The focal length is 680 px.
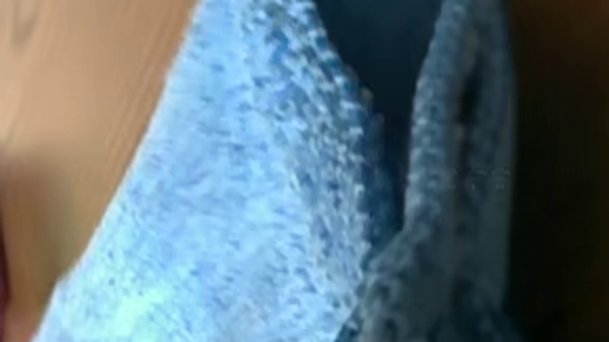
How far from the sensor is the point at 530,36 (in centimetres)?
8.6

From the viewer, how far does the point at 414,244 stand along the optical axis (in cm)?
7.0

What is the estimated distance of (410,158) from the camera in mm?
80

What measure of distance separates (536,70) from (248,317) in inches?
3.02

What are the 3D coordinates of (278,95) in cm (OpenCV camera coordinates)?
(-0.3, -1.1, 9.7)

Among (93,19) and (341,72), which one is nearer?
(341,72)

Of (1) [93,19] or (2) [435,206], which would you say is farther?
(1) [93,19]

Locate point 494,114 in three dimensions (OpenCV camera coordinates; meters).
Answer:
(0.023, -0.007, 0.079)

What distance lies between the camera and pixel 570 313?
84 mm

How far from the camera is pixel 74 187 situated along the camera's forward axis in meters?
0.305

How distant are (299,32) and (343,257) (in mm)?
30

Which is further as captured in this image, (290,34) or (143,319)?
(143,319)

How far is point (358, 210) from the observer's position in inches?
3.33

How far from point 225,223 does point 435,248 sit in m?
0.069

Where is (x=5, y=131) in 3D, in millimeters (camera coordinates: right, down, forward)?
(-175, -25, 447)

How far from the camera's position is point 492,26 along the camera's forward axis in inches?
3.16

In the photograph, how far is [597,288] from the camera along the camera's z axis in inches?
3.14

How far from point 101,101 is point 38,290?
161 mm

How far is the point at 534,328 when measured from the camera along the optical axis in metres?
0.090

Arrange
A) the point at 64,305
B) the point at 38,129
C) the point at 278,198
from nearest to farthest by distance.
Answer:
the point at 278,198 → the point at 64,305 → the point at 38,129

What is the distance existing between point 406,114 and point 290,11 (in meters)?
0.020

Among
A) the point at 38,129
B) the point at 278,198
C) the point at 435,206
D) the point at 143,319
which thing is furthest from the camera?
the point at 38,129
